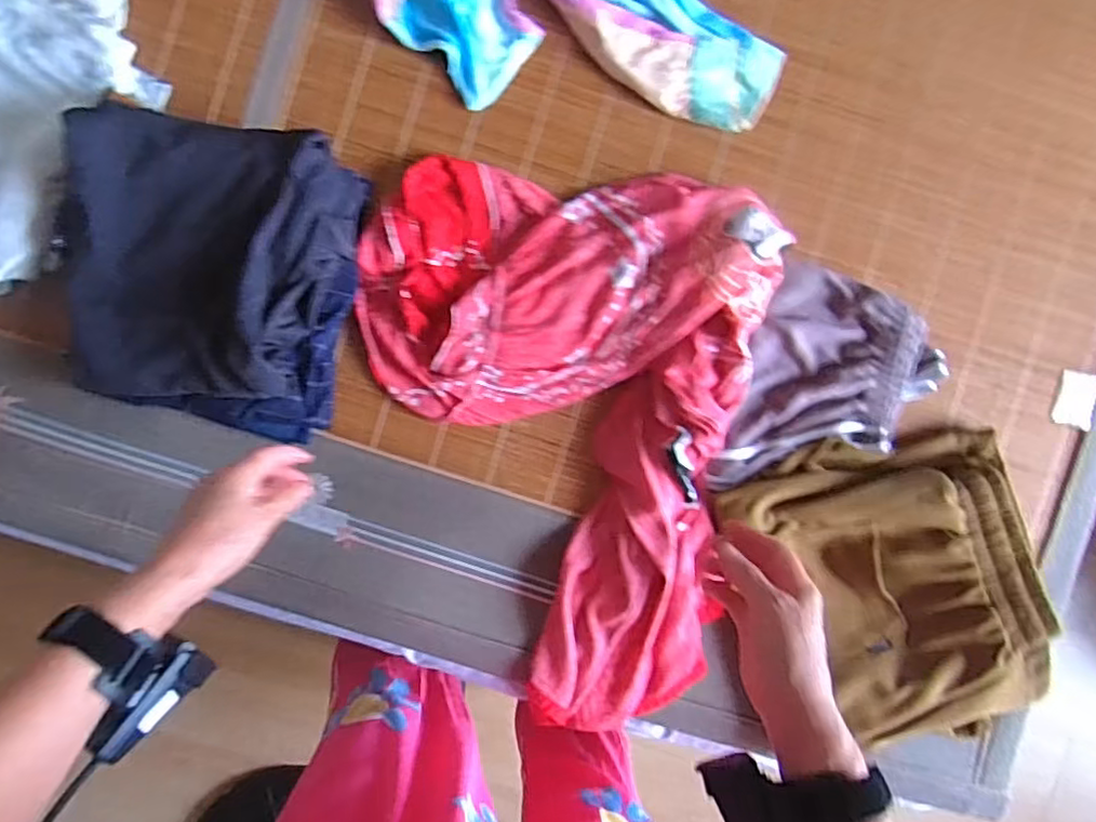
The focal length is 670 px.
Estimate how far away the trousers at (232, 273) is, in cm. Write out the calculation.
Edge pixels: (213, 124), (215, 422)
Actual size ≈ 26.4 cm
Apparent size = sqrt((215 - 213)^2 + (422 - 124)^2) = 298 px
Distance from the camera = focal length * actual size / apparent size = 670 * 26.4 / 298 = 59.4 cm
